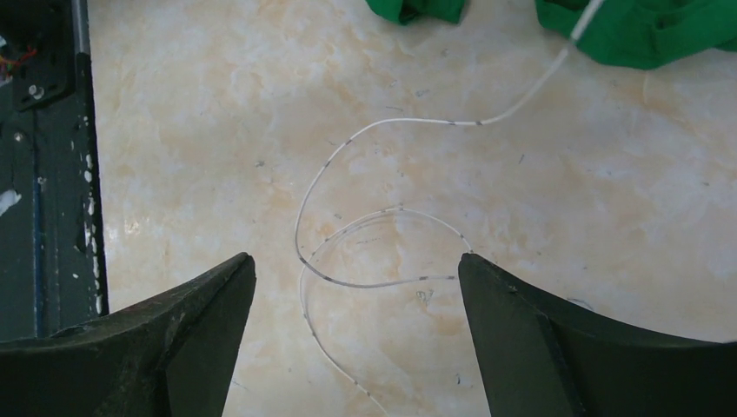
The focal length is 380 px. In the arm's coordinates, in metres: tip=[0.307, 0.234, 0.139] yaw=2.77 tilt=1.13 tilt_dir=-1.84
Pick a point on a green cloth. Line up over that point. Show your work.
Green cloth: at (643, 30)
Spot straight below the gripper: (400, 282)
Gap right in the image ≈ 0.166 m
Gap up in the image ≈ 0.154 m
Image right, in the arm's axes = (cos(yaw), sin(yaw)) = (cos(2.77), sin(2.77)) = (-0.932, 0.363)
Image up, in the arm's axes = (-sin(yaw), cos(yaw)) = (-0.363, -0.932)
Move = gap right · image right + gap up · image up = 0.166 · (-0.932, 0.363) + 0.154 · (-0.363, -0.932) = (-0.211, -0.083) m
Goal = tip + move = (0.307, 0.234) + (-0.211, -0.083) = (0.096, 0.151) m
Length of the move = √((-0.211)² + (-0.083)²) = 0.227 m
Lined up before the move (within 0.02 m)? 0.227 ≥ 0.02, so no
